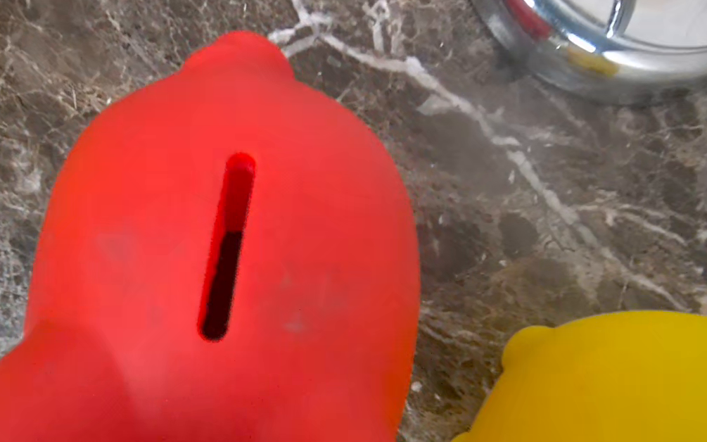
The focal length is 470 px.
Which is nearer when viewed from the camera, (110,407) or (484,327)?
(110,407)

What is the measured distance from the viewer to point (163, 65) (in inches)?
7.36

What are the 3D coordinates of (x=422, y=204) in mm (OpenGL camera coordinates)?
(26, 5, -199)

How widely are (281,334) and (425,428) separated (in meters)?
0.124

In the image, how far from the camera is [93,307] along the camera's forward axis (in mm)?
78

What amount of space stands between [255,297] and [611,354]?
10.3 cm

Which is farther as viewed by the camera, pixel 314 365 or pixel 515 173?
pixel 515 173

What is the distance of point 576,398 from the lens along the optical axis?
0.428ft

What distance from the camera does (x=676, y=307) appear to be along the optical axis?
0.213 metres

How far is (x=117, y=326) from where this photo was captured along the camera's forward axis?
0.254ft

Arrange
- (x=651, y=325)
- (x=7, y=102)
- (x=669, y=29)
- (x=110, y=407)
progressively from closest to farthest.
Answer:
(x=110, y=407)
(x=651, y=325)
(x=7, y=102)
(x=669, y=29)

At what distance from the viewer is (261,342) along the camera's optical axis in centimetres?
8.1

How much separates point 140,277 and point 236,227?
2.2 centimetres

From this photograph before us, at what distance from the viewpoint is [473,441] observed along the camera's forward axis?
0.503ft

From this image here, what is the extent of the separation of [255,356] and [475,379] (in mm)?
134

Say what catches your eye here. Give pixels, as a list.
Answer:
- red bank (226, 309)

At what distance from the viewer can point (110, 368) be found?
7.5cm

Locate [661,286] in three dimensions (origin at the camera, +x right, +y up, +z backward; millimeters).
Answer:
(123, -27, -213)
